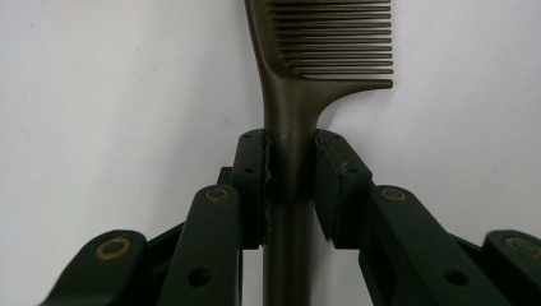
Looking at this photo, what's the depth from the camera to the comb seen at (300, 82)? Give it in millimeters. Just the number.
87

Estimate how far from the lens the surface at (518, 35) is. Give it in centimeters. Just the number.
9.4

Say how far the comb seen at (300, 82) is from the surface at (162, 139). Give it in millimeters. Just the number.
68

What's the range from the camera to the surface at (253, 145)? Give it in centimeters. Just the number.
8.9

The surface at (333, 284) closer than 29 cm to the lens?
yes

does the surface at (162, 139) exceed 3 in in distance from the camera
yes

